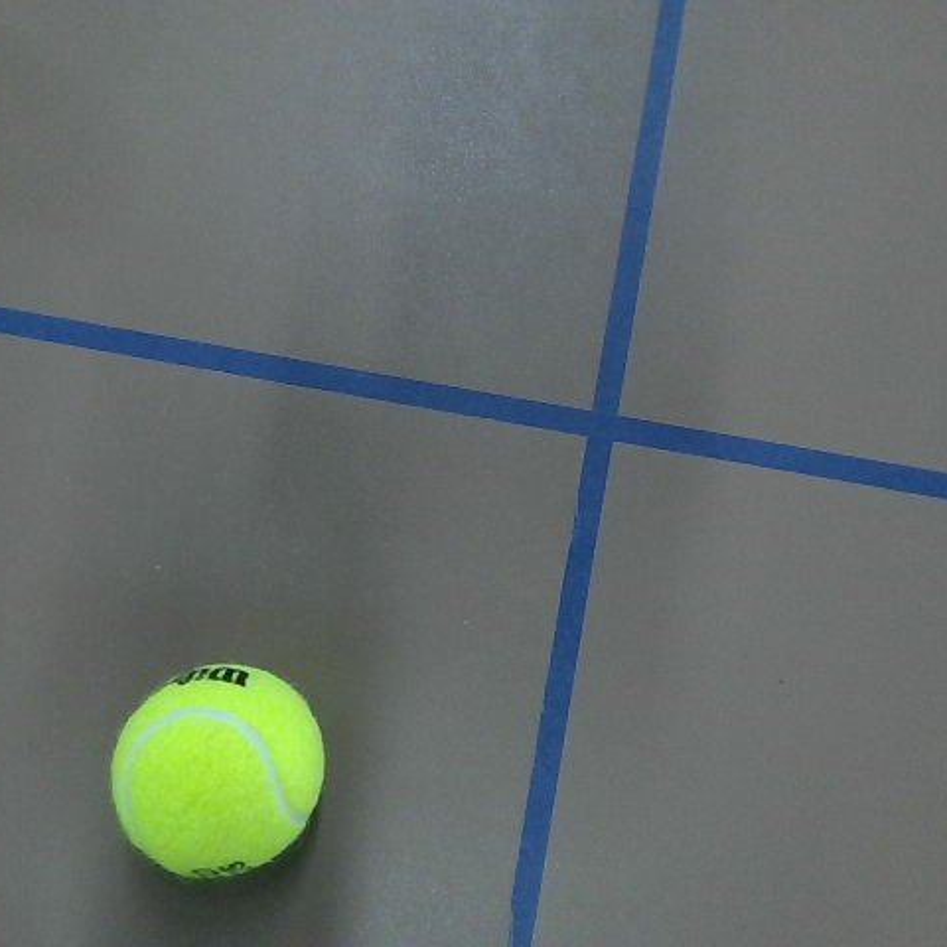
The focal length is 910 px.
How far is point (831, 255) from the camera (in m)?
0.358
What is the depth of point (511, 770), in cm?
34.1
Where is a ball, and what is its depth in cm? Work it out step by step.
Position in the image: (216, 770)
Edges: (111, 771), (322, 771)
Size in pixels = 322 - 111 = 211 px
Actual size ≈ 6.7 cm
Depth = focal length * actual size / size in pixels = 910 * 6.7 / 211 = 28.9 cm
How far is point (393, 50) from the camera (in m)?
0.365
